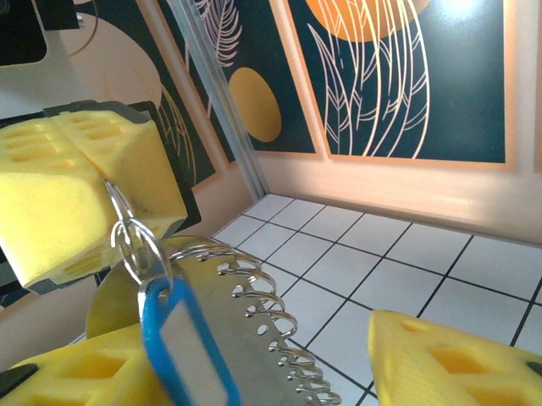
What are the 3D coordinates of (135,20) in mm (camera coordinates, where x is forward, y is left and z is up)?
(679, 276, 381)

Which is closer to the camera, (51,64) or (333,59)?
(51,64)

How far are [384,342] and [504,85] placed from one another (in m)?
0.454

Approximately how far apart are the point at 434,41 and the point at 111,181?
1.584 feet

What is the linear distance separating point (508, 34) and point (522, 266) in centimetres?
29.0

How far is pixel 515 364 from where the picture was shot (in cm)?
6.1

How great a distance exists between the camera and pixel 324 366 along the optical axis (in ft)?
1.376

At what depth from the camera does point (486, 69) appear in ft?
1.342

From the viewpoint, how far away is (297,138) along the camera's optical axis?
0.730 metres

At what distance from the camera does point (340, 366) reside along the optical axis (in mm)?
411

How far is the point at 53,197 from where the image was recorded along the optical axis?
7.7cm

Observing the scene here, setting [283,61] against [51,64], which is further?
[283,61]

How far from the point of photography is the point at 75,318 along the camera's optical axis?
2.232 feet

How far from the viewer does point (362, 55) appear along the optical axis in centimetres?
51.6

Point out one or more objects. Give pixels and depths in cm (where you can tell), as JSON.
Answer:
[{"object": "silvery keyring", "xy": [143, 240]}, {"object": "aluminium post", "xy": [224, 110], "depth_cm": 82.0}, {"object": "blue-headed key", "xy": [182, 338]}]

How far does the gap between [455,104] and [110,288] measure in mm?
499

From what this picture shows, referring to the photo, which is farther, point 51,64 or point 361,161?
point 361,161

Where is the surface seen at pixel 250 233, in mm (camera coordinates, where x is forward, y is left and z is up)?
(754, 46, -62)
